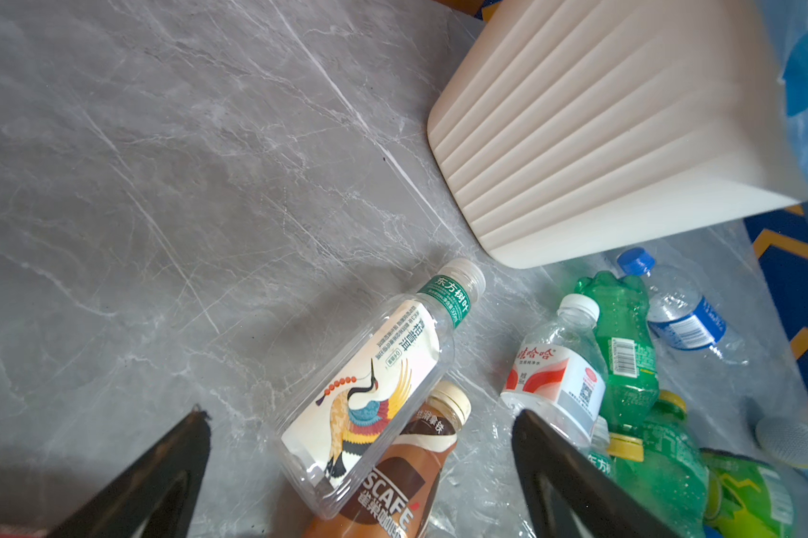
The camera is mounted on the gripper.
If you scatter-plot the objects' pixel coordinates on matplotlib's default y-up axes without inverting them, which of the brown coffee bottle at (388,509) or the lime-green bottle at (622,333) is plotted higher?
the brown coffee bottle
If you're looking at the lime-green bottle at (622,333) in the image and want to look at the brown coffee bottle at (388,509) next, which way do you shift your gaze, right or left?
left
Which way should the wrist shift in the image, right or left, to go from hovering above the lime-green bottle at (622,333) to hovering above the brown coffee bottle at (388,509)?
left
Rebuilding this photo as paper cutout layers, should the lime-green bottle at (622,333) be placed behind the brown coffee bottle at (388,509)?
yes
